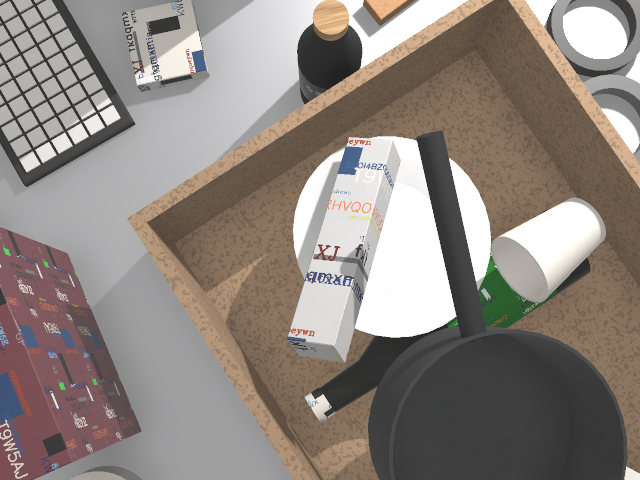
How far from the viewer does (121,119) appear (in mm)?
1044

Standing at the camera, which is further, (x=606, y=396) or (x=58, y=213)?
(x=58, y=213)

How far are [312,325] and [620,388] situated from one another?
36.8cm

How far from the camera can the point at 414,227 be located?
97.2 cm

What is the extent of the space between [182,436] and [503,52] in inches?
19.67

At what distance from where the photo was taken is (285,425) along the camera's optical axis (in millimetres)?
948

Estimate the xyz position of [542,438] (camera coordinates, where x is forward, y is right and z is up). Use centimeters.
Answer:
(93.7, 20.7, -18.4)

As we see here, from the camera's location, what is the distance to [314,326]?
0.843 metres

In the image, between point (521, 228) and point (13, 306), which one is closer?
point (13, 306)

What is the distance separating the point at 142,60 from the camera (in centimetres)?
103.7

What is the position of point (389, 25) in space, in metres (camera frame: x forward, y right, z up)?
(1.069, 0.074, 0.227)

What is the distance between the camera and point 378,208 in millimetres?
900

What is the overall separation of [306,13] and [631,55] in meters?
0.341

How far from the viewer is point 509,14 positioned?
91.5cm

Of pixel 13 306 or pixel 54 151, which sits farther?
pixel 54 151

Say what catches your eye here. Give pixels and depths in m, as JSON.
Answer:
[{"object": "box", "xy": [165, 45], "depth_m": 1.039}]

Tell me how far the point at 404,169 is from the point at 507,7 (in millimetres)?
179

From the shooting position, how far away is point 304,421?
40.19 inches
